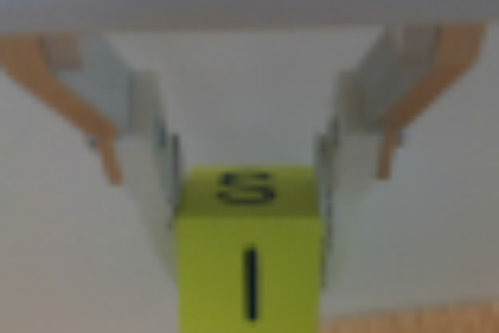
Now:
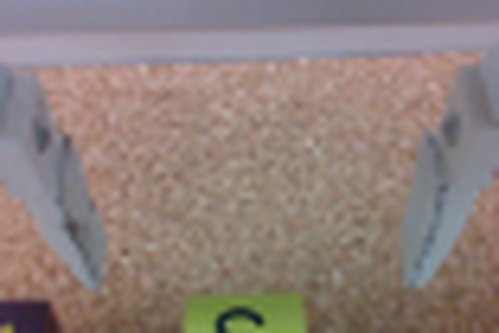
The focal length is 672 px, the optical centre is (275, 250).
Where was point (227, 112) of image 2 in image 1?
out of view
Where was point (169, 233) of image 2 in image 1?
out of view
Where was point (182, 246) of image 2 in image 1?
out of view
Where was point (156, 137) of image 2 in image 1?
out of view
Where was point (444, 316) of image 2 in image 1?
out of view
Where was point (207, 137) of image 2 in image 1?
out of view
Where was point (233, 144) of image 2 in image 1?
out of view
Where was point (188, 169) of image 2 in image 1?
out of view
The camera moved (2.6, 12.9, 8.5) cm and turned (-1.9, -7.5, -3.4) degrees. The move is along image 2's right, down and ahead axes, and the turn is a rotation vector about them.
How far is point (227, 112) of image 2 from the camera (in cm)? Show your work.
In image 1: out of view, so can't triangulate
Estimated depth ≈ 30.0 cm
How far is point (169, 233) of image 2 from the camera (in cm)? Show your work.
In image 1: out of view, so can't triangulate
Estimated depth ≈ 25.2 cm
